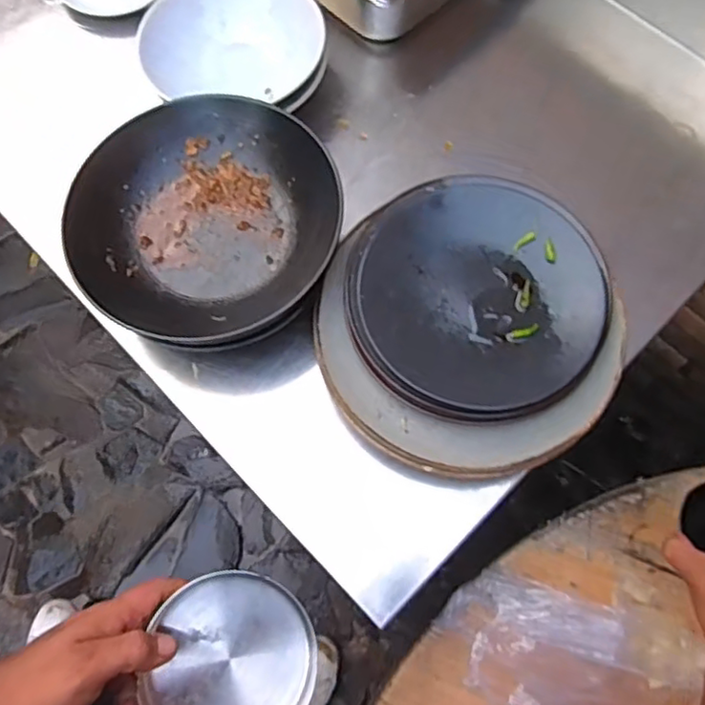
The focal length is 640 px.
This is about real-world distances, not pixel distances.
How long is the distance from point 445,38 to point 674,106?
0.271 metres

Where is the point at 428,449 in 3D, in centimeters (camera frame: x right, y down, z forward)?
(6.3, 8.0, 53.2)

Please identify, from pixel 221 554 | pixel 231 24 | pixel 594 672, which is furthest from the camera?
pixel 221 554

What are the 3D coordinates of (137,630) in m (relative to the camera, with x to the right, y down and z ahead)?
(-0.140, 0.180, 0.417)

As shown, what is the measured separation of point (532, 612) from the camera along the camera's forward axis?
567mm

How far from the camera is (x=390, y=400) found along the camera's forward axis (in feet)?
1.819

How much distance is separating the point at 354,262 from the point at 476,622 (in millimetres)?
350

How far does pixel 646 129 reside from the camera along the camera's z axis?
0.678m

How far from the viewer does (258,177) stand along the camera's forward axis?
0.610m

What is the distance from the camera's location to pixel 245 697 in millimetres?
459

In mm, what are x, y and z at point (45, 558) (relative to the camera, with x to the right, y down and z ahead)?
(-640, 429, 1340)

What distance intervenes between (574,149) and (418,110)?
170mm

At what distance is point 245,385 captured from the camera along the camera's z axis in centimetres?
60.9

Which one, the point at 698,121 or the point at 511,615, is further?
the point at 698,121

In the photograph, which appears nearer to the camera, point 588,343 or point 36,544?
point 588,343

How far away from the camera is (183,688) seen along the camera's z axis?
1.481ft

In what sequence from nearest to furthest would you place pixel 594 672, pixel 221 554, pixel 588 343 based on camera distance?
pixel 588 343 < pixel 594 672 < pixel 221 554

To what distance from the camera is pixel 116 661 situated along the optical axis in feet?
1.311

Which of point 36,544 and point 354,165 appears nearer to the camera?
point 354,165

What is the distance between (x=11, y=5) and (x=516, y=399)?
28.78 inches

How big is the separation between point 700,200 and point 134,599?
2.082 ft

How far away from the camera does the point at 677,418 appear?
128.4cm

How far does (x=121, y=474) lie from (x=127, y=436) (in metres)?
0.084
